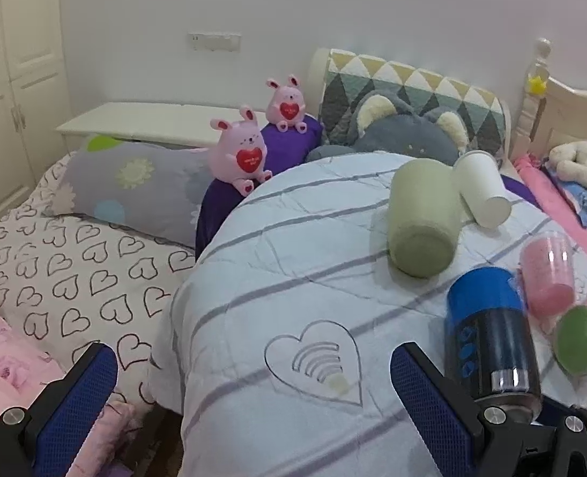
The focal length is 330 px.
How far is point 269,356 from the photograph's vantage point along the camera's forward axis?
0.203 m

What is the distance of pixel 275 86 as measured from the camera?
87.4 cm

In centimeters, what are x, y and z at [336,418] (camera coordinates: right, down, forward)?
(2.8, 10.6, 17.5)

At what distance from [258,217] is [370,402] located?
7.92 inches

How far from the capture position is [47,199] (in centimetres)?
98.2

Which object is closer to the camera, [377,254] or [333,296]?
[333,296]

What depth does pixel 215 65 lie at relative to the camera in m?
1.245

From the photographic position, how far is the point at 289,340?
0.215 metres

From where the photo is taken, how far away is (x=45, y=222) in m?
0.899

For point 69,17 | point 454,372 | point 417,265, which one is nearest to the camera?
point 454,372

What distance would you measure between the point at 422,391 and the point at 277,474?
0.366 ft

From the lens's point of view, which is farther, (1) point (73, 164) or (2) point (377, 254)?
(1) point (73, 164)

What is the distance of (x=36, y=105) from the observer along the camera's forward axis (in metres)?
1.243

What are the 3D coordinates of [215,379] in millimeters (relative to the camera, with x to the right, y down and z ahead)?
(-48, 90, 192)

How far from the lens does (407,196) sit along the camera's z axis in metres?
0.285

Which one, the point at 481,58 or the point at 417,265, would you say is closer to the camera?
the point at 417,265

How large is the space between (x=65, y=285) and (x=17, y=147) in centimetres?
110.3

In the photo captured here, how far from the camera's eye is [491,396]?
0.480 ft

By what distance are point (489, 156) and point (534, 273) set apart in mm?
195

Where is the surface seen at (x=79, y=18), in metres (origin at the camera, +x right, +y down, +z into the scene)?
(-1.057, -1.174, 1.155)

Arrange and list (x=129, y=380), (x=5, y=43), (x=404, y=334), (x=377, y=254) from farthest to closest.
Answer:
(x=5, y=43) > (x=129, y=380) > (x=377, y=254) > (x=404, y=334)

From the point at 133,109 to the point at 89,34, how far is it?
544 millimetres

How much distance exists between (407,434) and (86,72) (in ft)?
6.404
